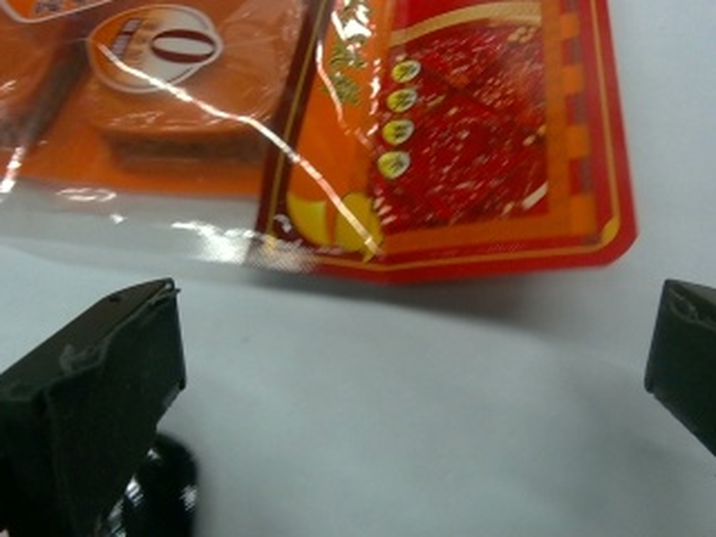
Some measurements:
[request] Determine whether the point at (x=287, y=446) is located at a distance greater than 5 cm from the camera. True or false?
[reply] true
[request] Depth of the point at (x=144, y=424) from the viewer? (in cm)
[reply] Estimated at 7.6 cm.
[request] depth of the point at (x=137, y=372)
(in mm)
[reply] Close to 74 mm.
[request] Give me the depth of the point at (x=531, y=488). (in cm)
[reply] I'd estimate 10.2 cm.
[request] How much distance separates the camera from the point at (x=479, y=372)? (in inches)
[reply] Roughly 4.5 in.
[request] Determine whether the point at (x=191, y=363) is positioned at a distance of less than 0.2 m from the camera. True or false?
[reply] true
